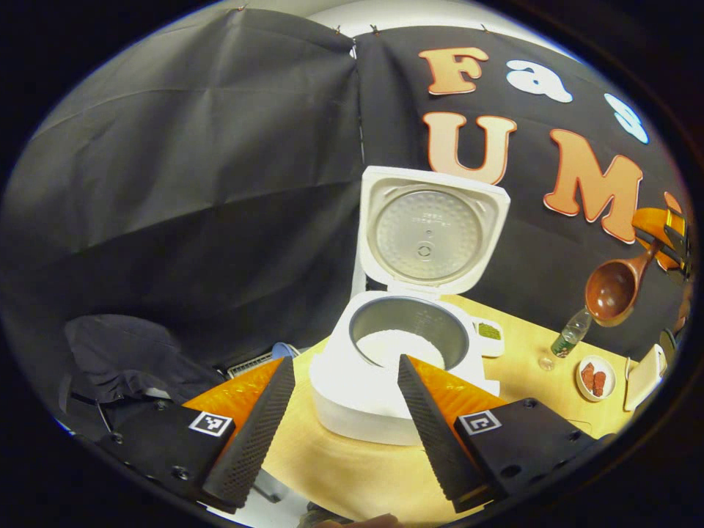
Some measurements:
Roughly how much farther back than point x=331, y=394 is point x=354, y=276 (centimetres)? Number only. -> 105.0
Could you work out the distance between point x=367, y=433 and point x=379, y=91 (centimetres)? Number only. -> 125.2
How far back from the lens is point x=379, y=91 (centimetres)? Number only. -> 76.1
